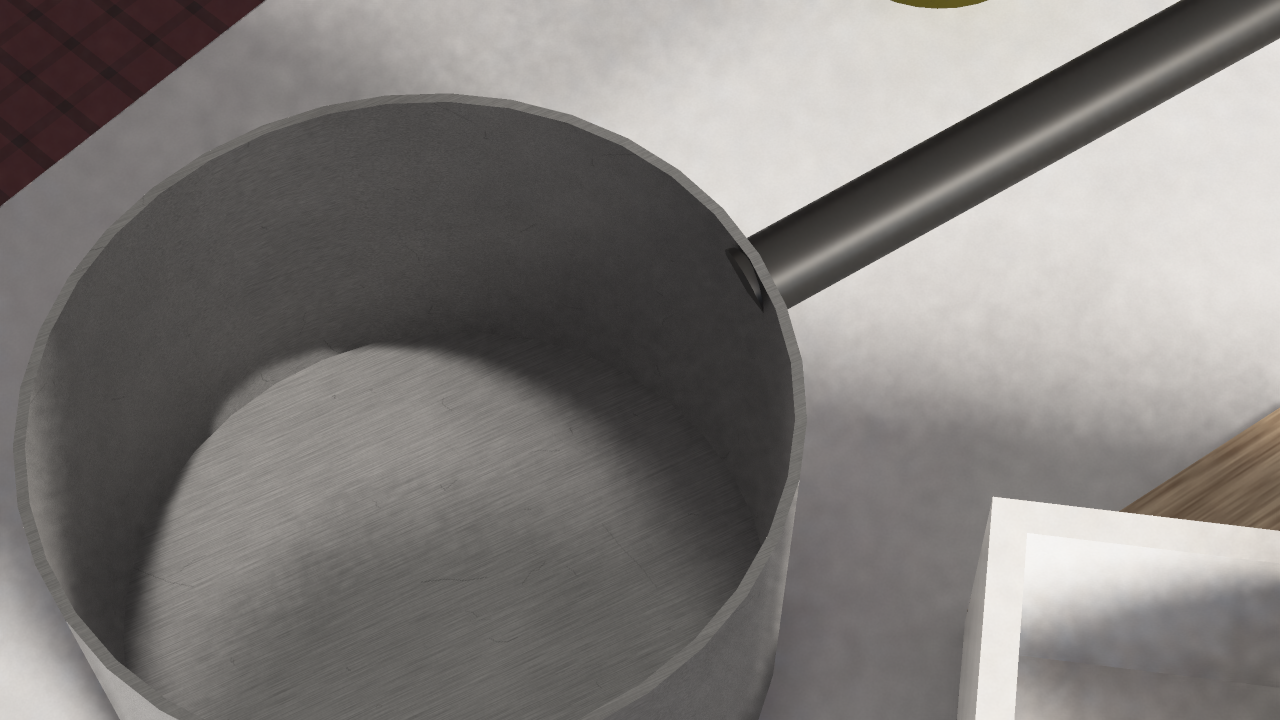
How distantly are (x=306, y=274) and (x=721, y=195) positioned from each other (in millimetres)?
148

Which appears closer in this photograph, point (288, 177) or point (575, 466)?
point (288, 177)

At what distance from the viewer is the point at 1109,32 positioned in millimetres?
823

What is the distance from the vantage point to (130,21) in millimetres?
1697

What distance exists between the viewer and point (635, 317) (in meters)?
0.72

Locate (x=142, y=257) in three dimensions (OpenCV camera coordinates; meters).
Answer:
(-0.135, -0.028, 0.658)

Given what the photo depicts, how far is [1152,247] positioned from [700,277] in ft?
0.59

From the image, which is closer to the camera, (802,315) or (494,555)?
(494,555)

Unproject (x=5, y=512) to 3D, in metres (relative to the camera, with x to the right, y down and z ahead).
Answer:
(-0.191, 0.046, 0.729)

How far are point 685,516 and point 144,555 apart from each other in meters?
0.16

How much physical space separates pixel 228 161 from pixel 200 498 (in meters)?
0.12

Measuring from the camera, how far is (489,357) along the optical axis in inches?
29.60

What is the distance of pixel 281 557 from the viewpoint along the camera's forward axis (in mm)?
715

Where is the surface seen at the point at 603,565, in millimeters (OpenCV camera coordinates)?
(-11, 60, 712)

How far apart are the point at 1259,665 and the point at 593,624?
18.8cm

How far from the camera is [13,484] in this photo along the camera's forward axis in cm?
73.5

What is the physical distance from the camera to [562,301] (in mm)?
732

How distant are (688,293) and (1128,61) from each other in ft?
0.45

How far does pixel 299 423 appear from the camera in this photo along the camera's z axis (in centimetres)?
74.0

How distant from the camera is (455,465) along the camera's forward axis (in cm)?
73.1
